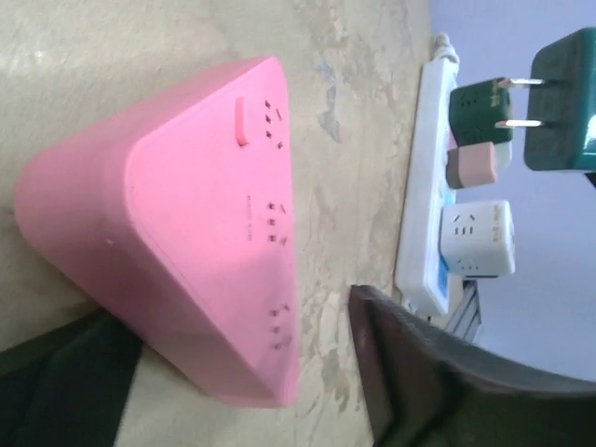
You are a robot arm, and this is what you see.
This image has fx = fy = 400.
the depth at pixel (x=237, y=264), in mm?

124 millimetres.

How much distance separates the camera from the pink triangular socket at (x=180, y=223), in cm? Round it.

10 centimetres.

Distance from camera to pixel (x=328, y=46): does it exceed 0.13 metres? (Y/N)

Y.

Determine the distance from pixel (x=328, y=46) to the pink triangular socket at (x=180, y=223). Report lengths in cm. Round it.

24 centimetres.

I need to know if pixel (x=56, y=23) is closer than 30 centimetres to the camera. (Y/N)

Y.

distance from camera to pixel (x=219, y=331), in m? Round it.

0.11 metres.

